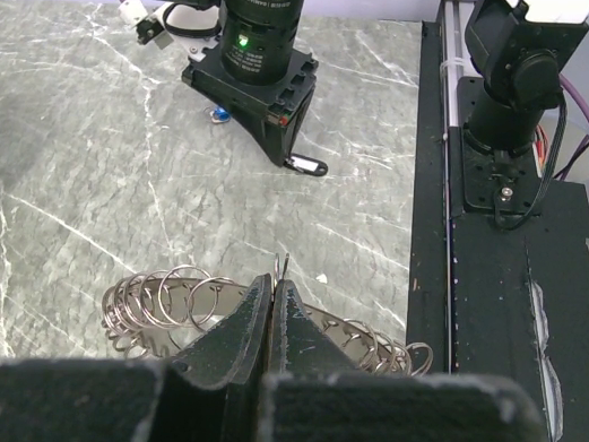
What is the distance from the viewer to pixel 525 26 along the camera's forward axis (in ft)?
1.086

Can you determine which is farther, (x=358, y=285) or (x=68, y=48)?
(x=68, y=48)

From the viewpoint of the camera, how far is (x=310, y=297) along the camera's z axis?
1.202ft

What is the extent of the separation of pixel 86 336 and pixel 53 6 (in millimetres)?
577

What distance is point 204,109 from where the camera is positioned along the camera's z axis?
0.522m

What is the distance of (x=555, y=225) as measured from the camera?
39.6cm

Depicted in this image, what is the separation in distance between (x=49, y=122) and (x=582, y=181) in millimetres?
579

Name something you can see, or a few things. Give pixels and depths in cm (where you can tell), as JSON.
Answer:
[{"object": "keyring", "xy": [162, 302]}, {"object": "black key", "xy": [308, 167], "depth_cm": 45.0}]

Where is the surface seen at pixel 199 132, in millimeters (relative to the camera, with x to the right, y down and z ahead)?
(-106, -98, 497)

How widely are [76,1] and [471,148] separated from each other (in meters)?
0.634

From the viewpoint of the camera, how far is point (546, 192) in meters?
0.417

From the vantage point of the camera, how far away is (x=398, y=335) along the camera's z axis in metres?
0.343

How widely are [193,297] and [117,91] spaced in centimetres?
32.3

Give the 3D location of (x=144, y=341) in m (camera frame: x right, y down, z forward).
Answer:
(-0.117, 0.094, 0.340)

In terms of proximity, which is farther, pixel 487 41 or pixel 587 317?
pixel 487 41

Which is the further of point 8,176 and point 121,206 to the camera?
point 8,176

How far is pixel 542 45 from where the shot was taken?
34.3 centimetres

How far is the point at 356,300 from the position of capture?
36.3 centimetres
